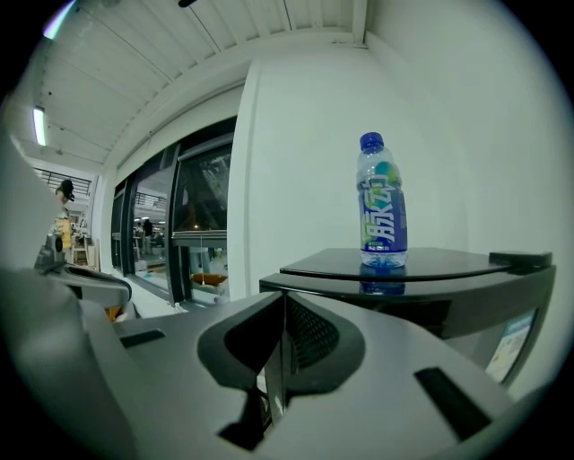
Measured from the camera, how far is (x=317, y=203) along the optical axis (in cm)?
52.1

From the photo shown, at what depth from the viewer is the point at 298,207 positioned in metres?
0.54

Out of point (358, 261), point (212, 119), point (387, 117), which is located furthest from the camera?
point (212, 119)

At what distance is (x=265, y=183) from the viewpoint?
58.3 centimetres

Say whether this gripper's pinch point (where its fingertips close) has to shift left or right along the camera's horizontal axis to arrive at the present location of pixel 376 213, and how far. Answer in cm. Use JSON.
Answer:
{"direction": "right", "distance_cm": 12.8}

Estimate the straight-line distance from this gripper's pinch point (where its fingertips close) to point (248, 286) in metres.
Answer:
0.55

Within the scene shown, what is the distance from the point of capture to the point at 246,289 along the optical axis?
1.851ft

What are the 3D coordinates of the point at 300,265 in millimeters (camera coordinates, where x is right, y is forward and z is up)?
(19, 193, -57)

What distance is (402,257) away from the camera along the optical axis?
15.5 centimetres

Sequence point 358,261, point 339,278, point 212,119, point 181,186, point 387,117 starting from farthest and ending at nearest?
point 181,186 > point 212,119 > point 387,117 > point 358,261 > point 339,278

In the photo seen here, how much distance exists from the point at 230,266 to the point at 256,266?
0.439ft

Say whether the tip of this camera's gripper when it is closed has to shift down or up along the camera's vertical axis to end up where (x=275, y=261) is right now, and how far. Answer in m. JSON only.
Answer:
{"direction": "down", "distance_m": 0.093}

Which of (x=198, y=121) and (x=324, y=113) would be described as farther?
(x=198, y=121)

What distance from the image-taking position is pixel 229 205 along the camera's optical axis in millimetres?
605

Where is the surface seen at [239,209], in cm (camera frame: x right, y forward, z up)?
(-21.8, 59.1, 7.7)

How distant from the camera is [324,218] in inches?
20.10

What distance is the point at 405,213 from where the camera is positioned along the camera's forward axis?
0.527 ft

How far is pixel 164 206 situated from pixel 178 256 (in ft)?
2.05

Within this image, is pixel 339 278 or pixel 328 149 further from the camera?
pixel 328 149

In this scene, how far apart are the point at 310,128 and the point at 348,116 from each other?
0.653ft

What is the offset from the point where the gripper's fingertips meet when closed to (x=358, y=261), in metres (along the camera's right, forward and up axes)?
(0.119, 0.090, -0.003)

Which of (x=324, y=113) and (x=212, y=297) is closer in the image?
(x=324, y=113)

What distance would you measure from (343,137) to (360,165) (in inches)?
17.81

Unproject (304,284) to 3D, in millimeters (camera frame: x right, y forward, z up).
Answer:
(17, 130, -58)

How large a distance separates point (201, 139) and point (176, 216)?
797mm

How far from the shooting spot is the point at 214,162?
1.02 meters

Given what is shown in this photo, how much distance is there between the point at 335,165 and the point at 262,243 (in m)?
0.45
